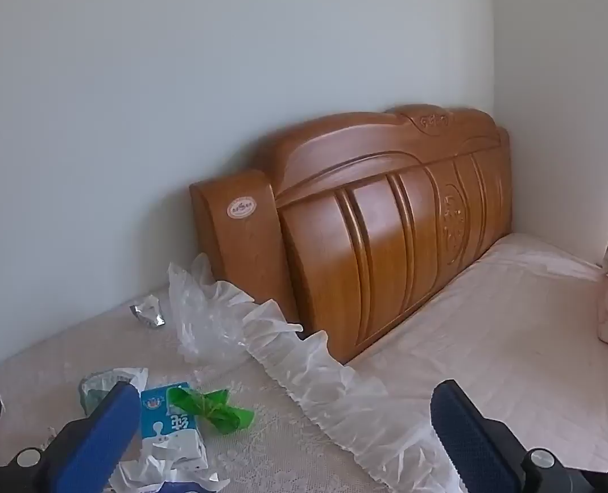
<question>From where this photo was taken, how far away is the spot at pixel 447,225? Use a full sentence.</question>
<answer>The camera is separated from the spot at pixel 447,225 by 1.039 m.</answer>
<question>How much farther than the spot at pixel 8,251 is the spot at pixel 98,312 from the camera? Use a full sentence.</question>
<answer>The extra depth of the spot at pixel 98,312 over the spot at pixel 8,251 is 0.138 m.</answer>
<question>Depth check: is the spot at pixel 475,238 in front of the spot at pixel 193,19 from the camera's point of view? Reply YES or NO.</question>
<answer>NO</answer>
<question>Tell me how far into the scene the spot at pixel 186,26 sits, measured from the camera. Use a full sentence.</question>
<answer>Along the camera's viewing axis, the spot at pixel 186,26 is 0.547 m out.</answer>
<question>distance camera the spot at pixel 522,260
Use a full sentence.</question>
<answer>From the lens, the spot at pixel 522,260 is about 1.286 m away.</answer>
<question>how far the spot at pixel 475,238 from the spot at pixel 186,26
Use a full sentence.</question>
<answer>The distance separating the spot at pixel 475,238 and the spot at pixel 186,26 is roughly 1.152 m.</answer>
